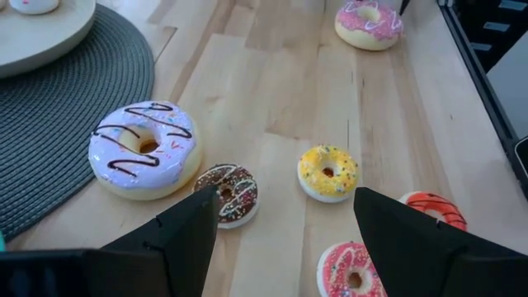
L/R offset to the small pink donut seen at (351, 273) from the tips, in inches? Leave out the unit. Positive means right. Answer: 1.8
up or down, gripper frame, gripper line to the small pink donut seen at (351, 273), how far
Give it in inches. Leave out the unit. Use signs: + is down. Answer: 3.0
Is the separation between the brown donut seen at (233, 192) and the tool tip below 1 in? Answer: No.
Tool tip moves 1.1 in along its heading. Still short of the small pink donut seen at (351, 273) afterwards? Answer: Yes.
